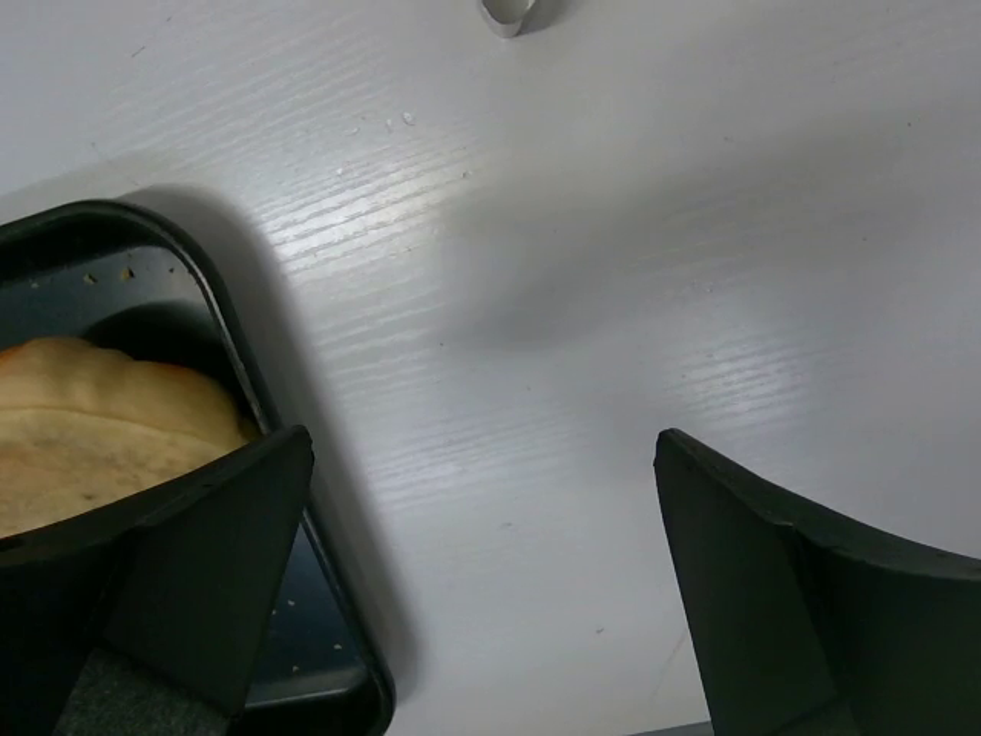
the bread approach depth from the fingertips (centimeters): 2
remaining stroke from the gripper tips to the black tray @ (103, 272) (centimeters): 8
the black tray sideways correction (centimeters; count right as positive): -14
the bread horizontal side vs hand: left
